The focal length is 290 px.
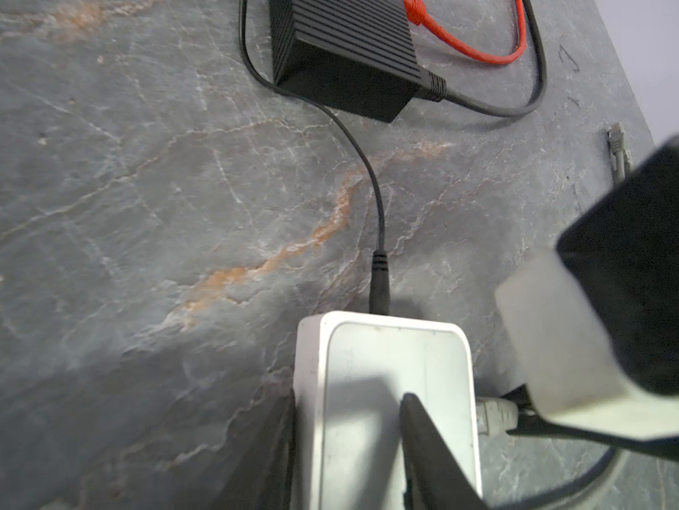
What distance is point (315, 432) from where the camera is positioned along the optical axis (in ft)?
0.271

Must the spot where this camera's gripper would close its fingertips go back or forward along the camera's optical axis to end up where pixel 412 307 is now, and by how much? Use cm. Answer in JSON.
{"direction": "forward", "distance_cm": 4.5}

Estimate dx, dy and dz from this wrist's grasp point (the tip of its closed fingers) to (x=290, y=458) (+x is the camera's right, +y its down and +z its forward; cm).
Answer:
(-1.4, 0.6, -1.0)

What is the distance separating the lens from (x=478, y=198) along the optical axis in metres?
0.186

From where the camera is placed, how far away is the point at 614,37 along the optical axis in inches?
18.51

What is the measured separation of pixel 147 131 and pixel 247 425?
101 millimetres

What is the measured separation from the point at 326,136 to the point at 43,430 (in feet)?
0.444

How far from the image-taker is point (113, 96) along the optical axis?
0.326 ft

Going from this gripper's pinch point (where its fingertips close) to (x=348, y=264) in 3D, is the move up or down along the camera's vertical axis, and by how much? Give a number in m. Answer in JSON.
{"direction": "up", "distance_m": 0.046}

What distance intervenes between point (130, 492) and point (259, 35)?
0.548ft

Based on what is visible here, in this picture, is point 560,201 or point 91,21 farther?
point 560,201

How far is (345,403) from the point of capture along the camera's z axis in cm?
8.8

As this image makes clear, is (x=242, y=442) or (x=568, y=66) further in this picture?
(x=568, y=66)

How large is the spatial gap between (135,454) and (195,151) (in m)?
0.093

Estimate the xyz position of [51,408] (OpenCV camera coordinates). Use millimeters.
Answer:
(-76, 38, 76)

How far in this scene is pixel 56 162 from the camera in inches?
3.46

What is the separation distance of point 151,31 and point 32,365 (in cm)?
11.3

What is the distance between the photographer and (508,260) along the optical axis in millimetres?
186

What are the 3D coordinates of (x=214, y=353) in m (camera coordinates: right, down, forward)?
(-0.042, 0.031, 0.097)

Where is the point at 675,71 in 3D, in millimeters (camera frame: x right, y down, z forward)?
(515, -263, 430)

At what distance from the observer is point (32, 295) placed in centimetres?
7.9

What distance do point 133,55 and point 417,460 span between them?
15.4 cm

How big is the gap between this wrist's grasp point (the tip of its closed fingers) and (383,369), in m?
0.020

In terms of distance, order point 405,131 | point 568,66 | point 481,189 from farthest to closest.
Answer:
point 568,66
point 481,189
point 405,131

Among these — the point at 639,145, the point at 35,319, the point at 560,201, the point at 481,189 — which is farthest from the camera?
the point at 639,145

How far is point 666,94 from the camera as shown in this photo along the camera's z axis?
43.8 cm

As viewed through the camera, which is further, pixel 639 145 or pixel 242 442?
pixel 639 145
